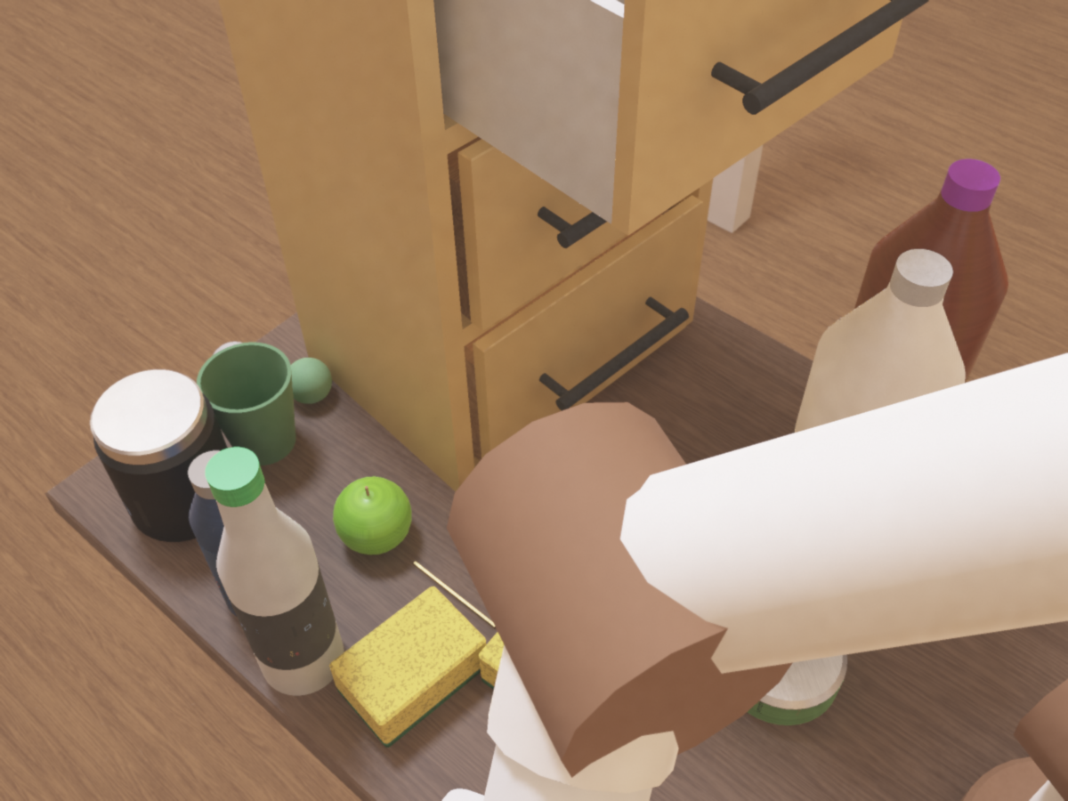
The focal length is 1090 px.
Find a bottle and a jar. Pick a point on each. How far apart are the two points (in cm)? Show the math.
Bottle: at (272, 578), depth ≈ 66.2 cm
Jar: at (155, 447), depth ≈ 77.1 cm
Gap across the image ≈ 13.3 cm
Depth gap = 77.1 − 66.2 = 10.9 cm
Total distance = √(gap across the image² + depth gap²) = √(13.3² + 10.9²) = 17.2 cm
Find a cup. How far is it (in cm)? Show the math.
Pixel: (251, 387)
Edge pixels: (229, 346), (286, 455)
Span in the image = √((286 − 229)² + (455 − 346)²) = 123 px
Actual span ≈ 10.0 cm
Distance = focal length × actual span ÷ span in the image = 1090 × 10.0 ÷ 123 = 88.6 cm
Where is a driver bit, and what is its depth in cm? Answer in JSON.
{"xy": [454, 594], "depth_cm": 82.0}
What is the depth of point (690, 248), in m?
0.895
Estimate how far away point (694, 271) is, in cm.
95.1
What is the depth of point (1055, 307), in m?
2.130
